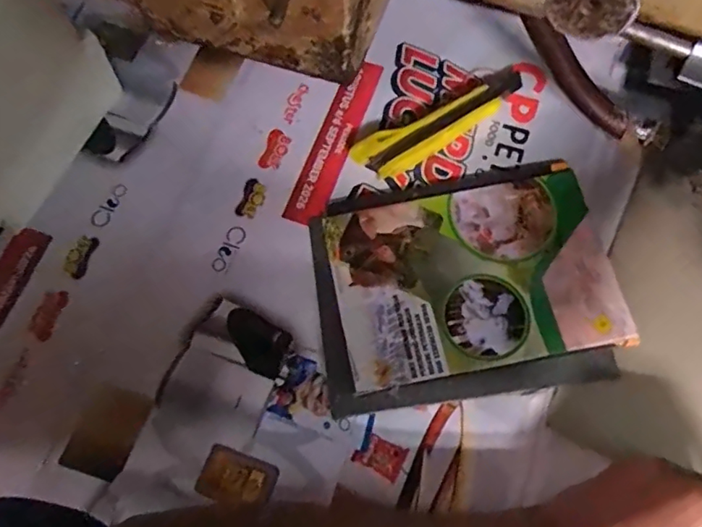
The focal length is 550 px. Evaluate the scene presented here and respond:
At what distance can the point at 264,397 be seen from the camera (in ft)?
1.33

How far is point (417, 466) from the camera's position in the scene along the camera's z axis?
387 millimetres

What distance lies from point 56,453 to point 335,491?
0.20 meters

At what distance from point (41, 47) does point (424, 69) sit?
1.022ft

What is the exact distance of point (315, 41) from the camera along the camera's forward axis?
262mm

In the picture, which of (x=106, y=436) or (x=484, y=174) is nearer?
(x=106, y=436)

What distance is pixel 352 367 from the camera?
407mm

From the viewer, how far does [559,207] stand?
1.479 feet

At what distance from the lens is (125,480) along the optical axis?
1.261 feet

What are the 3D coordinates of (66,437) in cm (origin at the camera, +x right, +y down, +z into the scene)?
(-20.7, 12.6, 39.9)

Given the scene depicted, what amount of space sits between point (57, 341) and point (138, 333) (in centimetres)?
6.1

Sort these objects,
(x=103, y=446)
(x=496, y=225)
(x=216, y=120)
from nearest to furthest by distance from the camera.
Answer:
(x=103, y=446)
(x=496, y=225)
(x=216, y=120)

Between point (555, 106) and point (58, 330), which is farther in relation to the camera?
point (555, 106)

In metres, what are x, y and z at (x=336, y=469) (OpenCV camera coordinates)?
(-0.010, 0.145, 0.386)

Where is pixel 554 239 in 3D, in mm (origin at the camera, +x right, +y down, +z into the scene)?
(163, -19, 440)

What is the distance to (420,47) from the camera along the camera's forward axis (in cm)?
52.7

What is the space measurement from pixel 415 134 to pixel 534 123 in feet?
0.35

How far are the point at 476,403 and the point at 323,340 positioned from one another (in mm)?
121

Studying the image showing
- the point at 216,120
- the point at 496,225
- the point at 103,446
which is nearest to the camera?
the point at 103,446

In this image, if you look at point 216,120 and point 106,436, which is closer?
point 106,436

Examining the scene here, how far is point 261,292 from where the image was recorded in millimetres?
434

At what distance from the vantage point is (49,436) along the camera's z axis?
1.312 ft

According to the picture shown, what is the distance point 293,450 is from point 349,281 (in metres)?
0.13
